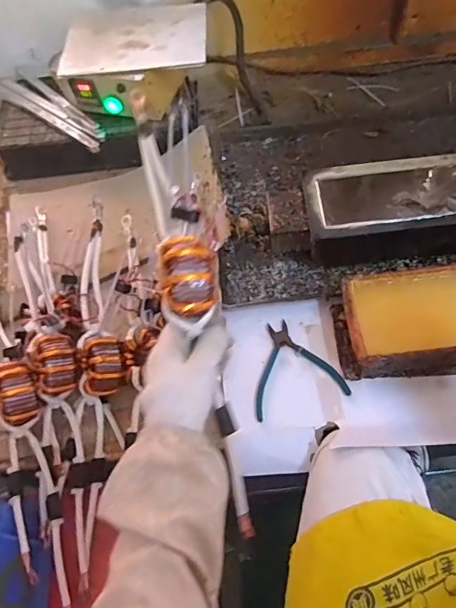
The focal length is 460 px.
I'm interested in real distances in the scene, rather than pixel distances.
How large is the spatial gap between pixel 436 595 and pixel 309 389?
0.27 m

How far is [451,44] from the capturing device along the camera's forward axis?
3.112ft

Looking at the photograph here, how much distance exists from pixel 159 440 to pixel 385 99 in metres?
0.84

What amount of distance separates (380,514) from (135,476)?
27.4cm

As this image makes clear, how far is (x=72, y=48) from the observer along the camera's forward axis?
849 mm

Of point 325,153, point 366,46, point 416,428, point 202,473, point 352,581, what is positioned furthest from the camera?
point 366,46

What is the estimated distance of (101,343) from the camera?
2.069ft

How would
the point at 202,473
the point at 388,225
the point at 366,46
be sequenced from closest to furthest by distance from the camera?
the point at 202,473, the point at 388,225, the point at 366,46

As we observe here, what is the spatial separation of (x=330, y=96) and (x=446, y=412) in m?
0.69

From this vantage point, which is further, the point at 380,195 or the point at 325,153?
the point at 325,153

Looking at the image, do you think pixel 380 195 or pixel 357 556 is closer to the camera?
pixel 357 556

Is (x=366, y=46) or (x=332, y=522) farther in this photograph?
(x=366, y=46)

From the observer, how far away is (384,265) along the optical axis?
0.68 meters

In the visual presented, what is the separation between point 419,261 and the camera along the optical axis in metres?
0.68

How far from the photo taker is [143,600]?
12.58 inches

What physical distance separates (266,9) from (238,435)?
0.84m

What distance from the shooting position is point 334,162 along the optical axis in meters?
0.82

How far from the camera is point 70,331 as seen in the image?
0.71 m

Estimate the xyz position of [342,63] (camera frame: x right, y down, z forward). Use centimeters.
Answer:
(25.8, -53.4, 100.4)

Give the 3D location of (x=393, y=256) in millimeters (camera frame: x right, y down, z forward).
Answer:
(262, -74, 691)

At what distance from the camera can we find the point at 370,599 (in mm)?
430

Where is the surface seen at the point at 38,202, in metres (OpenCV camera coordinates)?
(-0.343, -0.185, 0.903)

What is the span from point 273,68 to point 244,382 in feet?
2.44
